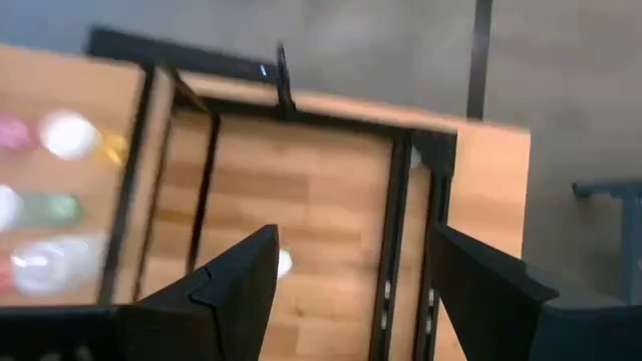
Question: Gripper fingertips to the white bottle @ (56,262), straight line: at most 50 centimeters? (yes/no)
Answer: yes

Question: is the white cap @ (67,131) right of your jaws? (yes/no)
Answer: no

Question: To drag the white cap @ (67,131) across to the white bottle @ (56,262), does it go up or down in the image?
Answer: down

